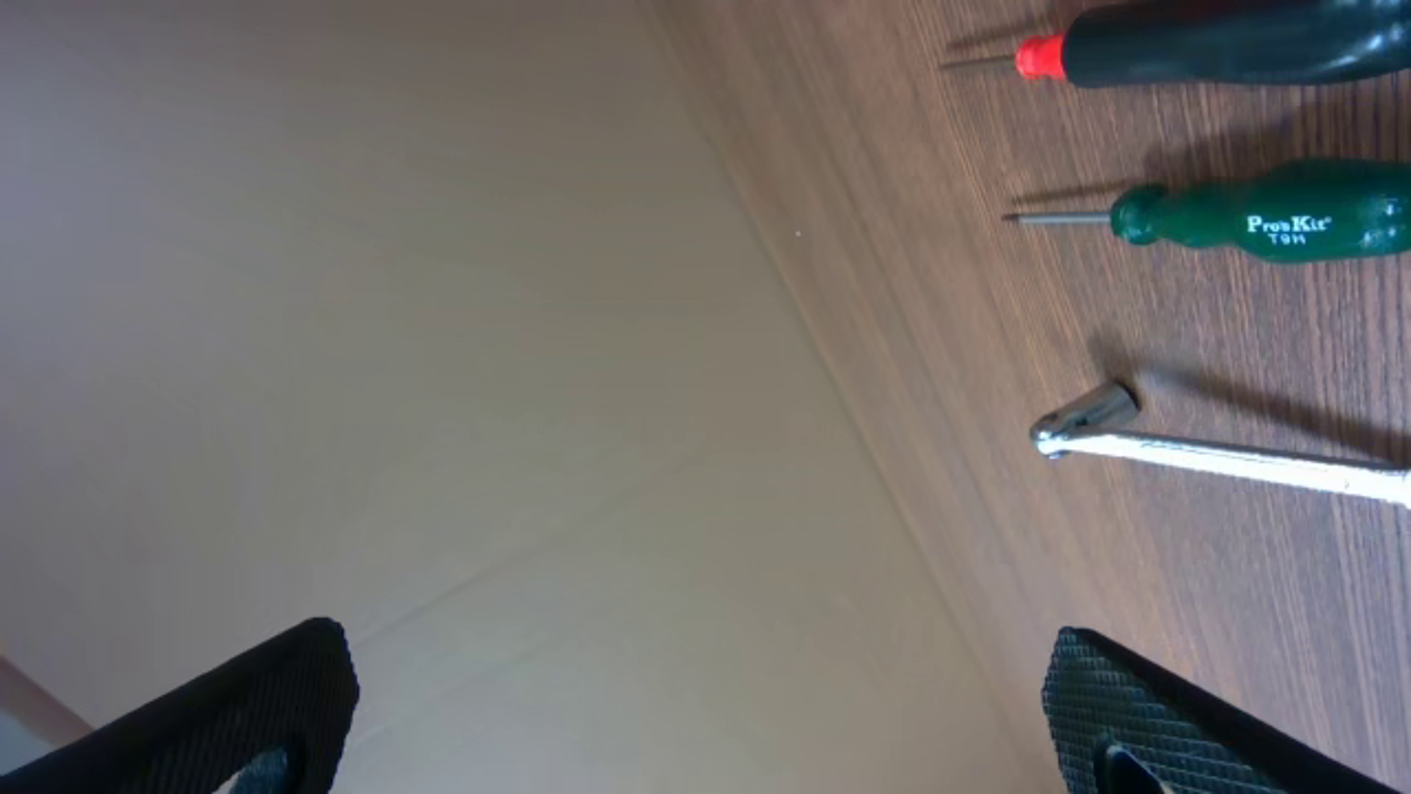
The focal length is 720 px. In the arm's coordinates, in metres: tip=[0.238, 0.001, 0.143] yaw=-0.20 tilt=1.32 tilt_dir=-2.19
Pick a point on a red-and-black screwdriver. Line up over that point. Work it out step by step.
Red-and-black screwdriver: at (1235, 43)
Spot straight below the gripper: right of the image
Gap right in the image ≈ -0.035 m
Gap up in the image ≈ -0.030 m
Image right, in the arm's axes = (cos(yaw), sin(yaw)) = (cos(-0.20), sin(-0.20)) = (0.980, -0.199)
Image up, in the arm's axes = (-sin(yaw), cos(yaw)) = (0.199, 0.980)
Move = gap right × image right + gap up × image up = -0.035 × (0.980, -0.199) + (-0.030) × (0.199, 0.980) = (-0.040, -0.022) m
New position = tip + move = (0.238, 0.001) + (-0.040, -0.022) = (0.198, -0.021) m
Length of the move = √((-0.040)² + (-0.022)²) = 0.046 m
Already lined up (within 0.02 m)? 0.046 ≥ 0.02, so no
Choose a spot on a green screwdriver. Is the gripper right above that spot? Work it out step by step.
Green screwdriver: at (1257, 221)
Spot straight below the gripper: right of the image
Gap right in the image ≈ -0.002 m
Gap up in the image ≈ -0.048 m
Image right, in the arm's axes = (cos(yaw), sin(yaw)) = (cos(-0.20), sin(-0.20)) = (0.980, -0.199)
Image up, in the arm's axes = (-sin(yaw), cos(yaw)) = (0.199, 0.980)
Move = gap right × image right + gap up × image up = -0.002 × (0.980, -0.199) + (-0.048) × (0.199, 0.980) = (-0.012, -0.047) m
New position = tip + move = (0.238, 0.001) + (-0.012, -0.047) = (0.226, -0.046) m
Length of the move = √((-0.012)² + (-0.047)²) = 0.049 m
Lined up (within 0.02 m)? 0.049 ≥ 0.02, so no
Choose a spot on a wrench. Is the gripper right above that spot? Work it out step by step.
Wrench: at (1235, 451)
Spot straight below the gripper: right of the image
Gap right in the image ≈ 0.059 m (as if seen from straight overhead; perspective puts the point's pixel left of the landing spot)
Gap up in the image ≈ -0.108 m
Image right, in the arm's axes = (cos(yaw), sin(yaw)) = (cos(-0.20), sin(-0.20)) = (0.980, -0.199)
Image up, in the arm's axes = (-sin(yaw), cos(yaw)) = (0.199, 0.980)
Move = gap right × image right + gap up × image up = 0.059 × (0.980, -0.199) + (-0.108) × (0.199, 0.980) = (0.036, -0.118) m
New position = tip + move = (0.238, 0.001) + (0.036, -0.118) = (0.274, -0.117) m
Length of the move = √(0.036² + (-0.118)²) = 0.123 m
Lined up (within 0.02 m)? 0.123 ≥ 0.02, so no
